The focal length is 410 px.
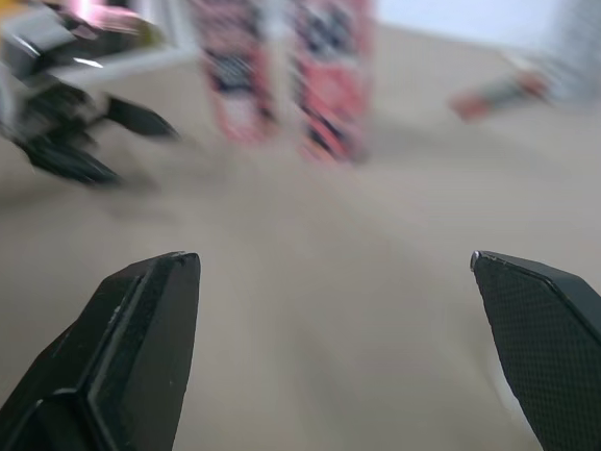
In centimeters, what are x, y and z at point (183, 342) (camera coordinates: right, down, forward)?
(-2.4, 2.4, 8.3)

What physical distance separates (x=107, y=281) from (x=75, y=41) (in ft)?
1.077

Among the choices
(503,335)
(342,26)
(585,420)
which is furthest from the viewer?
(342,26)

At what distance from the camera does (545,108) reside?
1.471ft

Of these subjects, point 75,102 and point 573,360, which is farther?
point 75,102

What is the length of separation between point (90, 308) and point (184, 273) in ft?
0.076

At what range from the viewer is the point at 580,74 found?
17.53 inches

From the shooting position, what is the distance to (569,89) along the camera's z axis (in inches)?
17.85

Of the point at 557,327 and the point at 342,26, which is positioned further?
the point at 342,26

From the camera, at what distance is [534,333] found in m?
0.076

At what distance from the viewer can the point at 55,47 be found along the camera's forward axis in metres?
0.309

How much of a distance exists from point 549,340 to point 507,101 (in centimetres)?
46.5

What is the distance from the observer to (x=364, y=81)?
356mm

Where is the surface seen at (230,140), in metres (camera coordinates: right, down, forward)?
(-0.073, -0.089, 0.426)

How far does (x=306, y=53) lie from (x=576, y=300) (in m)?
0.302

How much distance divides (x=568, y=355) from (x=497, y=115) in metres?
0.432

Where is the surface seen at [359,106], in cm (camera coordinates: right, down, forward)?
(5.3, -10.7, 36.7)

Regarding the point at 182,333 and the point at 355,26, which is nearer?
the point at 182,333

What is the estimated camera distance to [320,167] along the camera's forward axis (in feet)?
1.228

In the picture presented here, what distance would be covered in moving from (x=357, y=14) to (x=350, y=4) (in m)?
0.011

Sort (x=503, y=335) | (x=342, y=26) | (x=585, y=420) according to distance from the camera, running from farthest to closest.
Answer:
(x=342, y=26) > (x=503, y=335) > (x=585, y=420)

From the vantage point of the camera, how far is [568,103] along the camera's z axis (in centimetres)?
45.5

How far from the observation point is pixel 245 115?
41.9 cm
